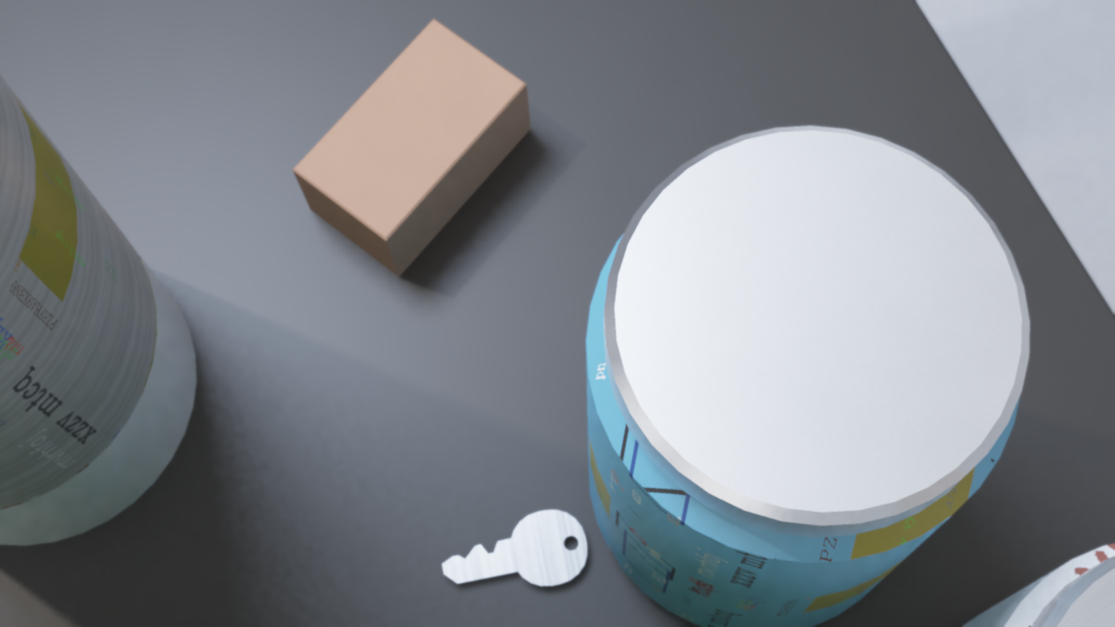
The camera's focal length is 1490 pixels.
- how far away is the jar at (796,373) from the key at (527,553)
- 14.0 cm.
- Which is further into the scene, the point at (749,191) or the point at (1098,464)?
- The point at (1098,464).
- How much further from the lens than the jar at (796,373) is the key at (527,553)?
- 11.9 cm.
- Where along the depth axis is the block at (415,146), counting from the camera?
- 40.5 cm.
